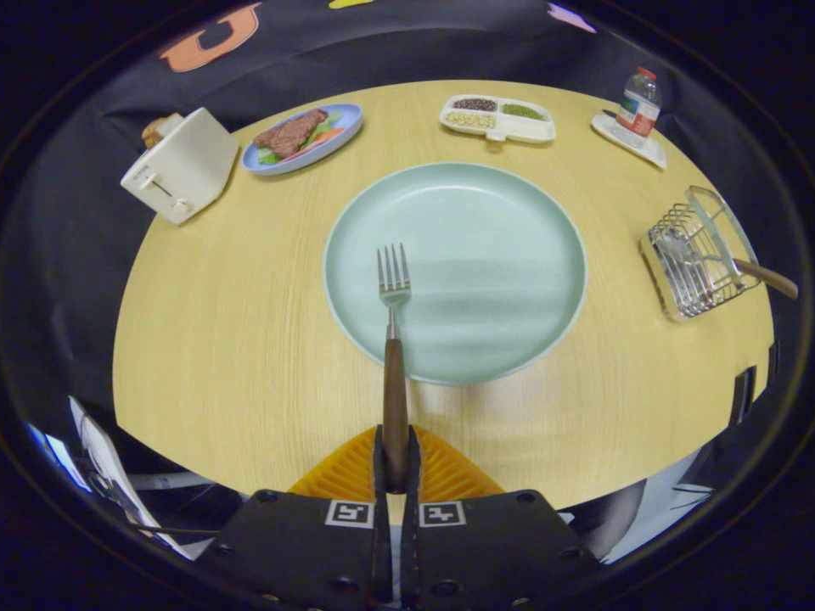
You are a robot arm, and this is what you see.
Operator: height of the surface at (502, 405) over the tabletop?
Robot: Its height is 0.0 cm.
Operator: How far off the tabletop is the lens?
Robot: It's 19.3 cm up.
